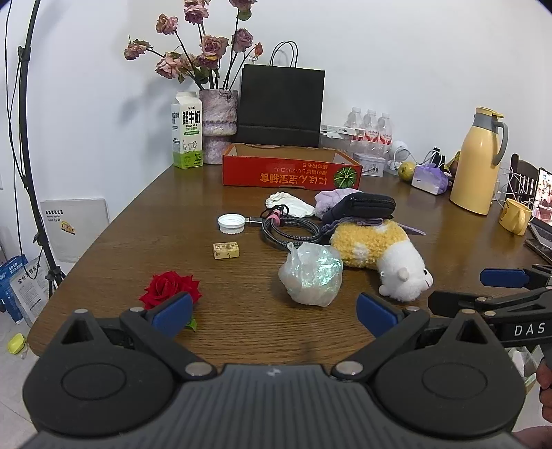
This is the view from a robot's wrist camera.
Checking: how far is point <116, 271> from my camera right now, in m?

I'd say 0.270 m.

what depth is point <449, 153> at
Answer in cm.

The depth is 93.8 cm.

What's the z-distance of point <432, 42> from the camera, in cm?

70.4 cm.

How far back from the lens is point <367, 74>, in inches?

That's 30.6 in.

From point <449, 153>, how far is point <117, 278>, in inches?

~49.5 in

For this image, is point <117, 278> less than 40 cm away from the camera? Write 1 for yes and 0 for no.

1

